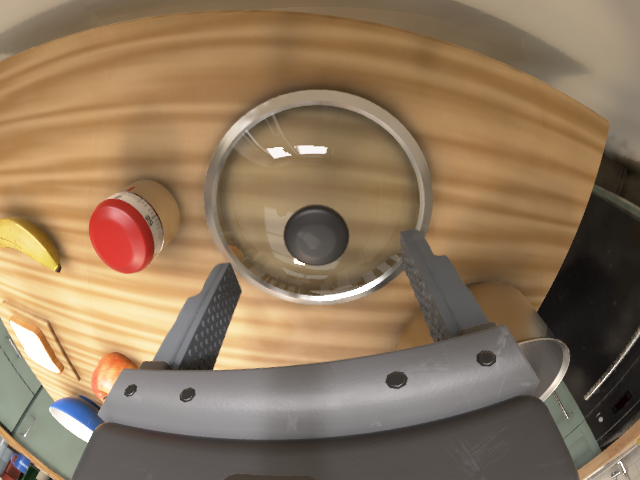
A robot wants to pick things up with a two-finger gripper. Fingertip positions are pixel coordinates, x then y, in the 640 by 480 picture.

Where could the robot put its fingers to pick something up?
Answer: [[274, 218], [362, 221]]

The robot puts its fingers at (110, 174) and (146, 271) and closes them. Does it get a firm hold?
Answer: Yes

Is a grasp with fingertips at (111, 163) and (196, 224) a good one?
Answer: No

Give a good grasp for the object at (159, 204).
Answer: [[106, 182], [166, 264]]

